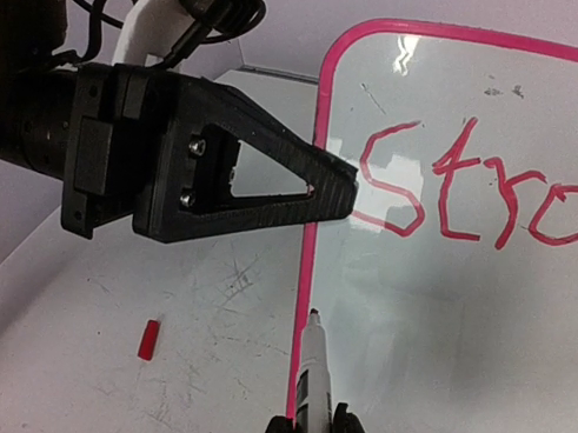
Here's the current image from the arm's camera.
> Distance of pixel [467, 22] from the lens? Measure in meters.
0.469 m
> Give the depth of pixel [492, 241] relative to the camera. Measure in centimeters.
14.7 cm
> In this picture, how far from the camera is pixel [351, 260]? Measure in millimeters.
170 mm
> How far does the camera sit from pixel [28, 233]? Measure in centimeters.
53.9 cm
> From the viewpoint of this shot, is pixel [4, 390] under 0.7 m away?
Yes
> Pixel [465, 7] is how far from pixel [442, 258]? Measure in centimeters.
45.4 cm
